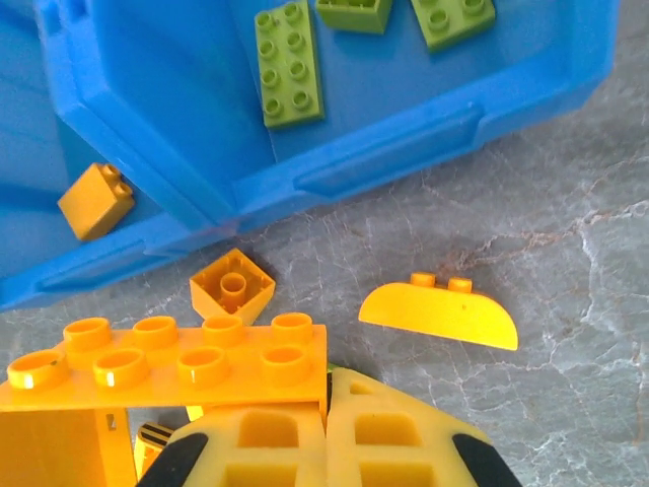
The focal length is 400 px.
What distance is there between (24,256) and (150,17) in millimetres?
167

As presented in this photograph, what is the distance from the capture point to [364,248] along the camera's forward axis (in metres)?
0.204

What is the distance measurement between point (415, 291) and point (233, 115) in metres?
0.120

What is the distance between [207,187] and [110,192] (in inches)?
4.65

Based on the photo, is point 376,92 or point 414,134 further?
point 376,92

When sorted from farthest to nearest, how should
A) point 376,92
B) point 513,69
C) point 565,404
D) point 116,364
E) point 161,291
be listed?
point 161,291 > point 376,92 > point 565,404 > point 513,69 > point 116,364

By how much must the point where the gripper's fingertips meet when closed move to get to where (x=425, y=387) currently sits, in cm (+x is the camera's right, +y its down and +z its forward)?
(4.6, 3.6, 9.8)

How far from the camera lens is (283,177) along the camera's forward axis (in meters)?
0.160

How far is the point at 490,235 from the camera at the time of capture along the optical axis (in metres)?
0.185

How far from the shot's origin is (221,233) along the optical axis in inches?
7.51

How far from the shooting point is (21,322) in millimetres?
284

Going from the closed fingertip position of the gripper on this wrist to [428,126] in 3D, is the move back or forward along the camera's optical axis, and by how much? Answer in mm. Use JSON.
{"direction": "forward", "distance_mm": 49}

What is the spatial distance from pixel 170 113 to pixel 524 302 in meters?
0.169

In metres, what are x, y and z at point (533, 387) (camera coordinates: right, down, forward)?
(0.092, 0.066, 0.176)

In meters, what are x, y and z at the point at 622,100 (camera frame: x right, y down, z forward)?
(0.127, -0.060, 0.170)

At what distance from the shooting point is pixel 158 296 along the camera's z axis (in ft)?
0.806

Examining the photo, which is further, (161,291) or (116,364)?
(161,291)

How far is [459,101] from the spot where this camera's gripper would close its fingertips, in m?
0.105

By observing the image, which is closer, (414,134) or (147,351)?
(147,351)

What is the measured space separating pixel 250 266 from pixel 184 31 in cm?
11.6

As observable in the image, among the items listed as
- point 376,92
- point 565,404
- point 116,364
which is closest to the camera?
point 116,364

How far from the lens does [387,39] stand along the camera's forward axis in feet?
0.664

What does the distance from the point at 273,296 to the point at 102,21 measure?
0.144 m

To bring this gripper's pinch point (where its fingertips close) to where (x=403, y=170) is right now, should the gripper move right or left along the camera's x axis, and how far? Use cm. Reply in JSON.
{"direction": "right", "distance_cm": 3.2}

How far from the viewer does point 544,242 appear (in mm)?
177

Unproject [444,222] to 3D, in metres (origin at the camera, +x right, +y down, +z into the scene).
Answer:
(0.056, -0.008, 0.192)

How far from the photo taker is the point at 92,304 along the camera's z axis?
0.263m
